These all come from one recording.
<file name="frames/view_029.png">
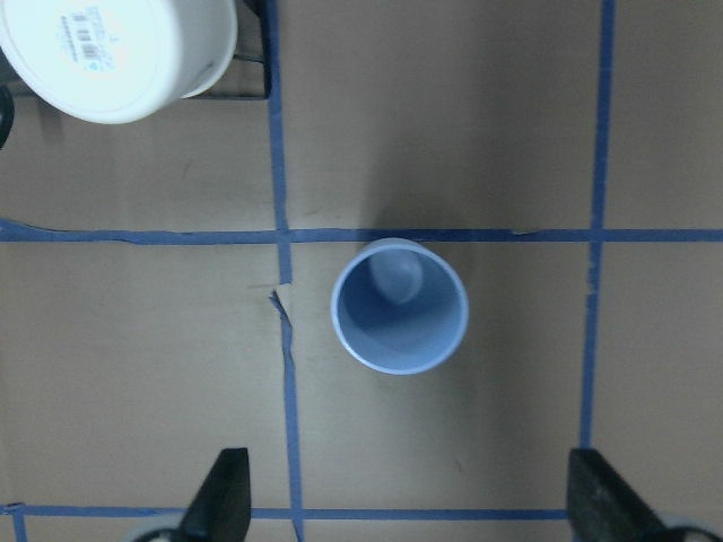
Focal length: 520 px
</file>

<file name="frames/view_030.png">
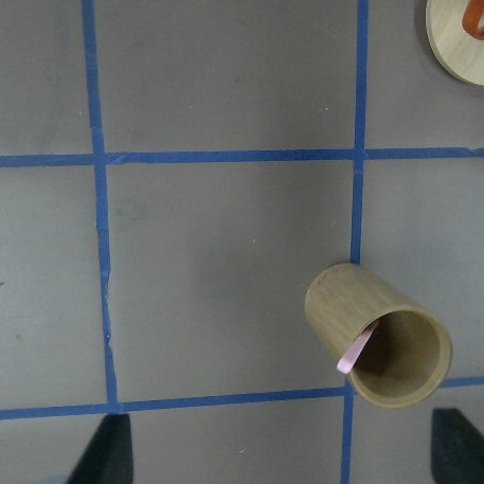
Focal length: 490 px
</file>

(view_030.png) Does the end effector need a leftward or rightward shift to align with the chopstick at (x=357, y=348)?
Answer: right
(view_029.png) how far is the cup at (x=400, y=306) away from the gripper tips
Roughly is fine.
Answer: around 23 centimeters
